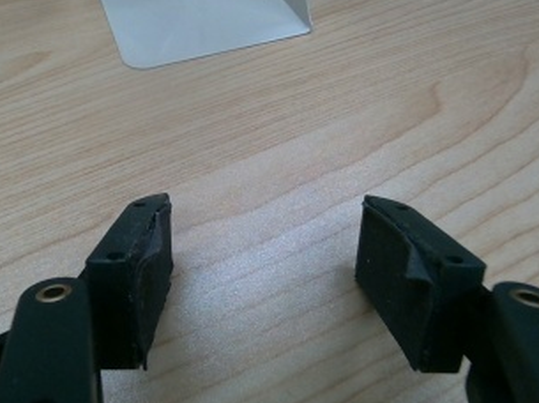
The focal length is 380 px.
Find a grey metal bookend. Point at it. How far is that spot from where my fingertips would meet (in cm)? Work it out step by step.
Where the fingertips would meet: at (263, 226), depth ≈ 11.2 cm
Grey metal bookend: at (172, 25), depth ≈ 17.6 cm
Forward = object depth - fingertip depth = 17.6 - 11.2 = 6.4 cm
Right of the fingertips ≈ -3.6 cm
Down from the fingertips ≈ -8.9 cm
Straight-line distance = sqrt(forward^2 + right^2 + down^2) = sqrt(6.4^2 + (-3.6)^2 + (-8.9)^2) = 11.5 cm
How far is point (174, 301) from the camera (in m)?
0.10
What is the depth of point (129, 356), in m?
0.07
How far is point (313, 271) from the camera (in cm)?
10.7
